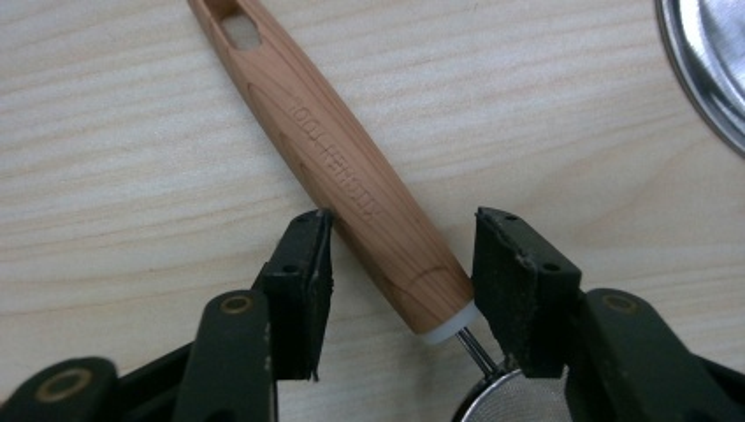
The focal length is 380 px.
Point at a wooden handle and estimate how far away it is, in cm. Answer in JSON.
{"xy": [345, 173], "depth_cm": 9.5}
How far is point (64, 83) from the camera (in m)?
0.127
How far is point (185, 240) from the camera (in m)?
0.131
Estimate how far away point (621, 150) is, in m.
0.128
